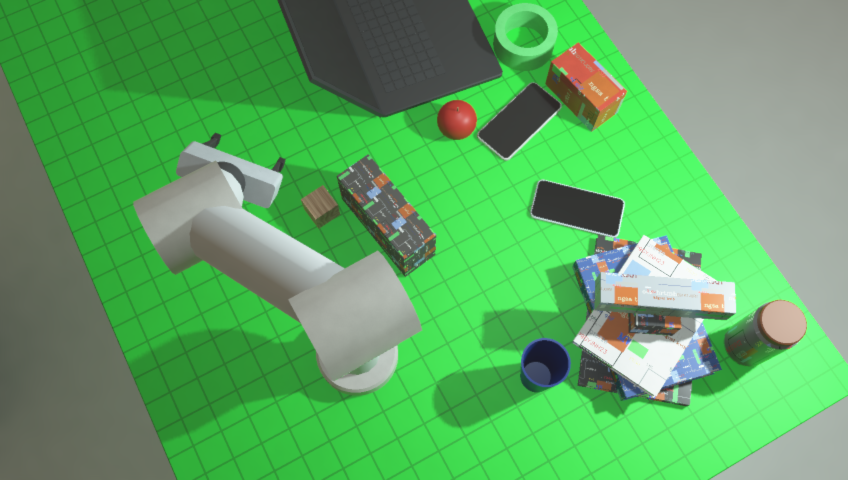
(1) What distance is the box at (387, 215) from the camera at? Use a full sentence.
Solution: Looking through the camera, the box at (387, 215) is about 4.1ft away.
(2) How far is the jar at (765, 333) from me, looking through this camera? Use a full sentence.
Solution: From the lens, the jar at (765, 333) is about 3.7ft away.
(3) Where along the depth axis is the spot at (82, 101), counting from the camera? Use a full sentence.
Solution: The spot at (82, 101) sits 4.7ft from the camera.
(4) how far away is the block at (320, 206) from the camera in this shot
Use a full sentence.
Solution: The depth at the block at (320, 206) is 4.3ft.
(5) If I'm looking through this camera, how far away is the spot at (465, 109)? Use a full sentence.
Solution: The distance between the lens and the spot at (465, 109) is 4.4ft.
(6) Which of the spot at (664, 350) or the spot at (380, 27) is the shorter distance from the camera? Use a full sentence.
Solution: Looking at the spot at (664, 350) and the spot at (380, 27), what sits nearer the lens is the spot at (664, 350).
(7) distance camera the spot at (151, 185)
Use a full sentence.
Solution: The spot at (151, 185) sits 4.5ft from the camera.
(8) What's the depth of the spot at (33, 199) in this frame? Use a full sentence.
Solution: As far as I can tell, the spot at (33, 199) is 7.0ft from the camera.
